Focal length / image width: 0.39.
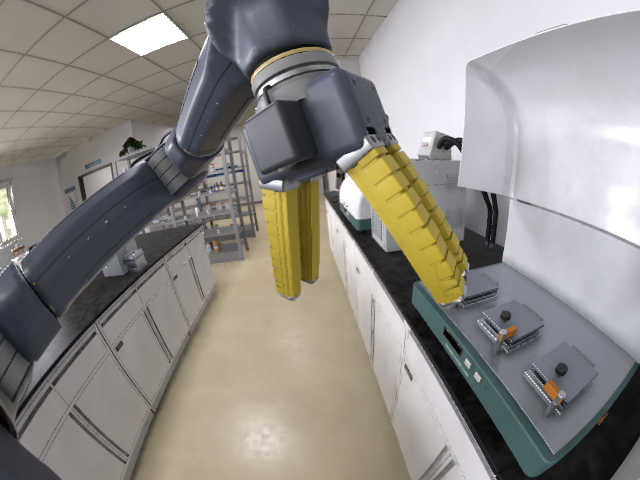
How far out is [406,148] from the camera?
220.2cm

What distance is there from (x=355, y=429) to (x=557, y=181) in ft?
4.835

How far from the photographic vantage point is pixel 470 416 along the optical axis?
1.188 feet

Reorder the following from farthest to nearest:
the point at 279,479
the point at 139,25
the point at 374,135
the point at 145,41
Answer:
the point at 145,41 → the point at 139,25 → the point at 279,479 → the point at 374,135

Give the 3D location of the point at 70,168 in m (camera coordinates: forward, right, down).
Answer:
(3.604, -6.042, -1.731)

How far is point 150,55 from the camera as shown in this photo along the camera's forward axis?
5.584 ft

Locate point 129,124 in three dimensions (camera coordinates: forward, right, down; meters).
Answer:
(3.590, -3.879, -2.352)

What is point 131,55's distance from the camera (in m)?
1.524

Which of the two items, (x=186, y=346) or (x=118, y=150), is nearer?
(x=186, y=346)

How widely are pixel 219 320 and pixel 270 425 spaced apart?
51.85 inches

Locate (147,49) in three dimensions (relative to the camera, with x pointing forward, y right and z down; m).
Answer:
(1.546, -1.767, -1.951)

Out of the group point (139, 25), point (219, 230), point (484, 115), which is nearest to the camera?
point (484, 115)

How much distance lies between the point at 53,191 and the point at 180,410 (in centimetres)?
652.2

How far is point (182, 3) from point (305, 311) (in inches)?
117.52

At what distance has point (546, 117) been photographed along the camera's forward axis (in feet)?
1.449

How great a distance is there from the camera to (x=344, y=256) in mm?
2215

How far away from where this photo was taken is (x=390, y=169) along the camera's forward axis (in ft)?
0.398

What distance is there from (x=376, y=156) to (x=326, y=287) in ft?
8.623

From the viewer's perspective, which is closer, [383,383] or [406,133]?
[383,383]

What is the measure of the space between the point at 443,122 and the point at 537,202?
3.964 ft

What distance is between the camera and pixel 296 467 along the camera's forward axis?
2.930ft

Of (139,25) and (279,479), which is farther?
(139,25)

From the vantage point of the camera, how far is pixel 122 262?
1.319 metres
